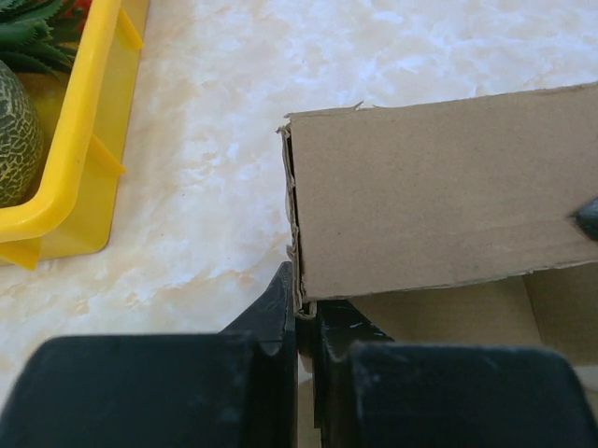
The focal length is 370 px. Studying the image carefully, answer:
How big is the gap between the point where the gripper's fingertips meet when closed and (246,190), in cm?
9.4

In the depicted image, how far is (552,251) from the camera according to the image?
8.7 centimetres

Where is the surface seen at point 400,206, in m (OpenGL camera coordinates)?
(0.025, 0.005, -0.095)

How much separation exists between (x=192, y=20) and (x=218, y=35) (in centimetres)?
3.7

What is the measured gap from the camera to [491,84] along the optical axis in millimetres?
246

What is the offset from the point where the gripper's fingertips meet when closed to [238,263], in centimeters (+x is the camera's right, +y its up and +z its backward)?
(-3.7, -0.3, -5.4)

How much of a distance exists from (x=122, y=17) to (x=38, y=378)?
30.0cm

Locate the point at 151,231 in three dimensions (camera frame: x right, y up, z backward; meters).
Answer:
(-0.092, -0.004, -0.220)

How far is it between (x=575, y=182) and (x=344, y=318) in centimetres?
7.0

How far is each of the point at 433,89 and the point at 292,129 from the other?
0.593 ft

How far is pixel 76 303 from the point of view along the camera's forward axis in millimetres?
202

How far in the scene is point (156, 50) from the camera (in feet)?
0.994

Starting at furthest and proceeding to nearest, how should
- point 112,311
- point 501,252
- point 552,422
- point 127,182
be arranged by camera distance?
point 127,182, point 112,311, point 501,252, point 552,422

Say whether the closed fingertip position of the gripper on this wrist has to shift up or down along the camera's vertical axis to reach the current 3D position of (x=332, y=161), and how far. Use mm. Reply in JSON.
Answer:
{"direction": "up", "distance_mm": 37}

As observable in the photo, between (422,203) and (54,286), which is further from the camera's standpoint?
(54,286)

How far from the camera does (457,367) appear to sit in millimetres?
32

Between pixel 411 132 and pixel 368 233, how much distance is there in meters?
0.035

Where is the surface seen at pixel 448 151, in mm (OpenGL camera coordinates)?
(40, 20, -101)

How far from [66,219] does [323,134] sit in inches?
5.82

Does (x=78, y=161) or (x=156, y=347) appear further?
(x=78, y=161)

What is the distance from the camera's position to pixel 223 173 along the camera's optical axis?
0.234 metres

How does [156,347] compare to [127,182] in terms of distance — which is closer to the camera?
[156,347]

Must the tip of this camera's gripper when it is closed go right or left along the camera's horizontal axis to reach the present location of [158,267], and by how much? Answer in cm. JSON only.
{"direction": "left", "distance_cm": 8.4}

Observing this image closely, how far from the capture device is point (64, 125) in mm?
180

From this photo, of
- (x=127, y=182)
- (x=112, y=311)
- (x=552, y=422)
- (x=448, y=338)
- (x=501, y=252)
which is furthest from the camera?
(x=127, y=182)

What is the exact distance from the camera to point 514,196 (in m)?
0.093

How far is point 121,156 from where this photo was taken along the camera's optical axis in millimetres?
246
